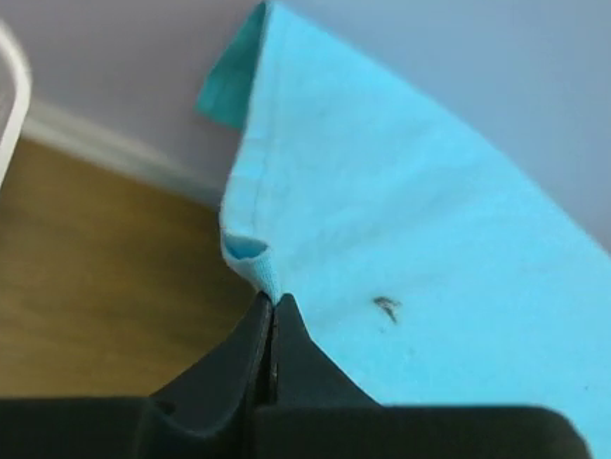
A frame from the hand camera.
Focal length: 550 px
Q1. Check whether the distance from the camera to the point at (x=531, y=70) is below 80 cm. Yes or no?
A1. Yes.

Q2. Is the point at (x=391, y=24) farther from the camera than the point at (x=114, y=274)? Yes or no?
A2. No.

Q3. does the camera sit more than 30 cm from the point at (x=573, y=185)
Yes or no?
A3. Yes.

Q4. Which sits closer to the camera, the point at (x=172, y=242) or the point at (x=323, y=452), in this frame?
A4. The point at (x=323, y=452).

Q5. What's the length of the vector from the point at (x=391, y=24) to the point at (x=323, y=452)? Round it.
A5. 41 cm.

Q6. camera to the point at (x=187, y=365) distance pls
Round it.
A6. 47 cm.

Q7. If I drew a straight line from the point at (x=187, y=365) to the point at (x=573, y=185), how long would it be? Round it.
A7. 41 cm.

